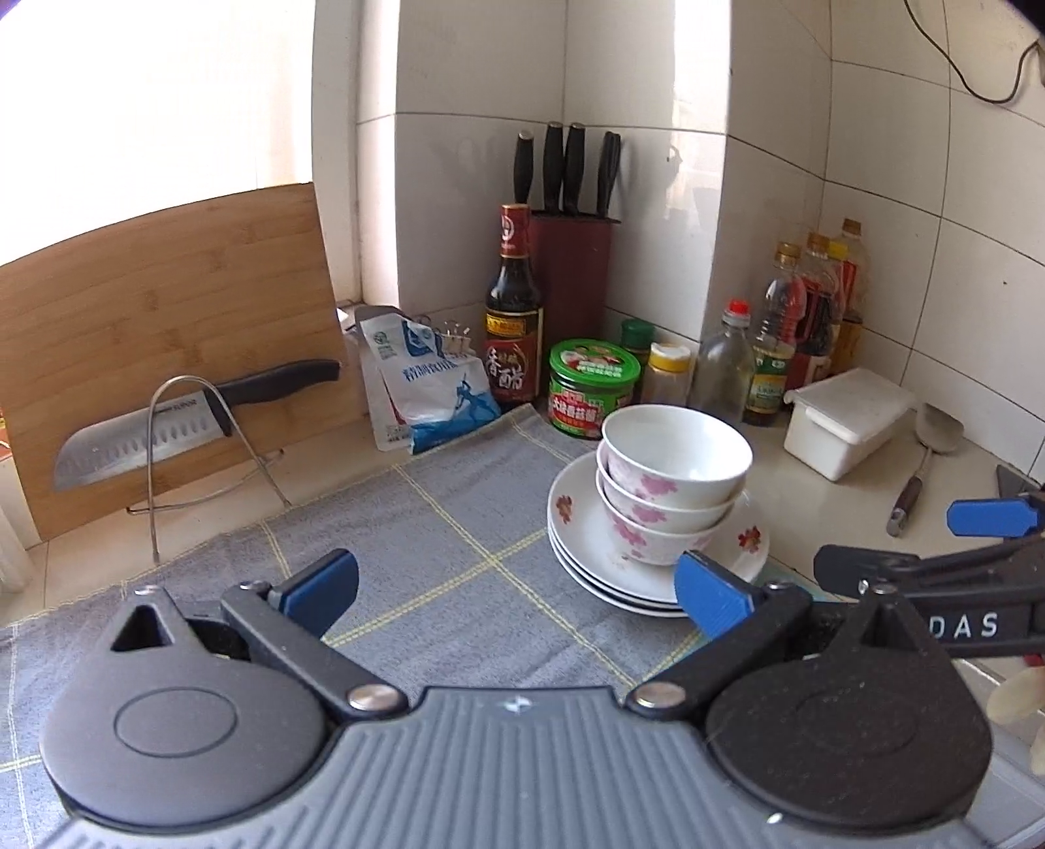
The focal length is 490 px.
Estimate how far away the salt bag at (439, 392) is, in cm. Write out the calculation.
Physical size ≈ 13.3 cm
Endpoints: (410, 320), (458, 436)
Size in pixels = √((458 - 410)² + (436 - 320)²) = 126 px
Depth = focal length · physical size / size in pixels = 490 · 13.3 / 126 = 51.7 cm
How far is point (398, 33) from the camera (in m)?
0.38
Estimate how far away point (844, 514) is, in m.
0.43
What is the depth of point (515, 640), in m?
0.32
